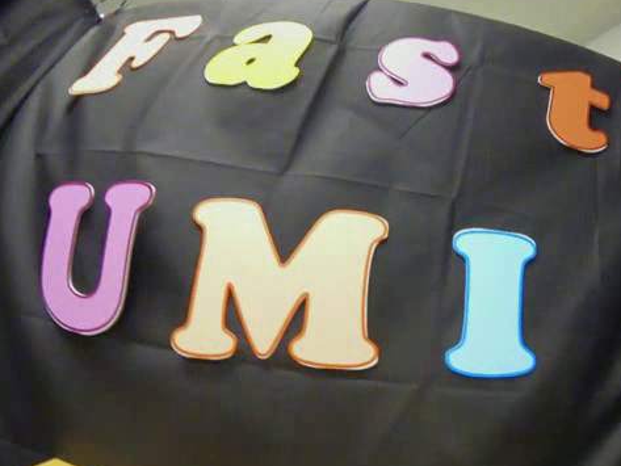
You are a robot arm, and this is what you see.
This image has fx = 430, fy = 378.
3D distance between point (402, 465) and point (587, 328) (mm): 132
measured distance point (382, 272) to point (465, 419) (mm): 92
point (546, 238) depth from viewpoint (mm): 201
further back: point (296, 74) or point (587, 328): point (296, 74)
